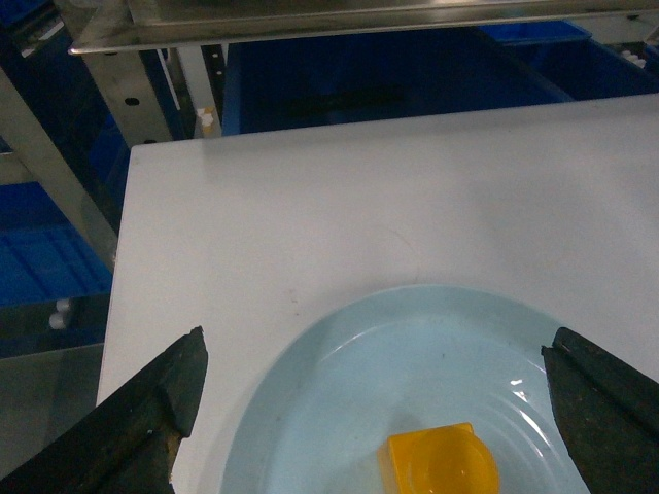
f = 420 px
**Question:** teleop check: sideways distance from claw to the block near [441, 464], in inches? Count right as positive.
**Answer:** 0.9

